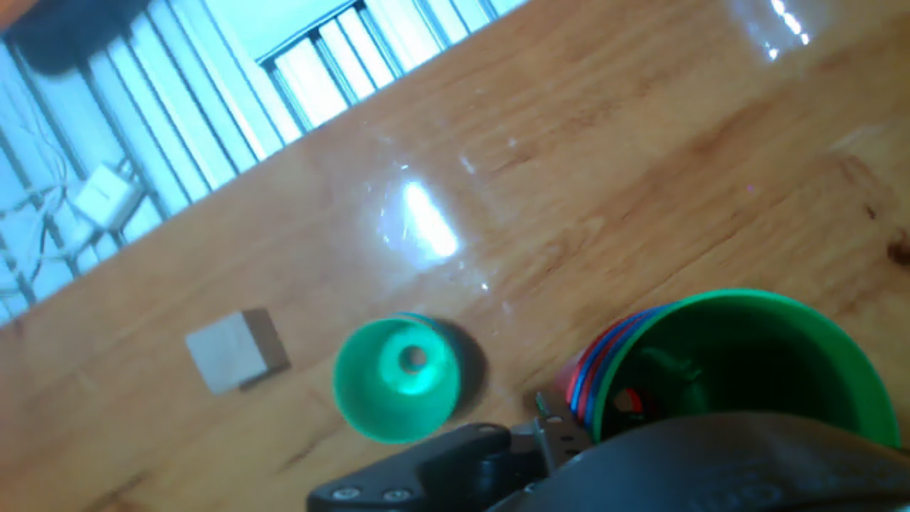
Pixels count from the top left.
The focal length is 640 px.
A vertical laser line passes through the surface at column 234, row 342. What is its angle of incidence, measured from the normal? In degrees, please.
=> about 2°
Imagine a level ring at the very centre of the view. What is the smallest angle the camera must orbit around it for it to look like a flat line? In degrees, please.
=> about 86°
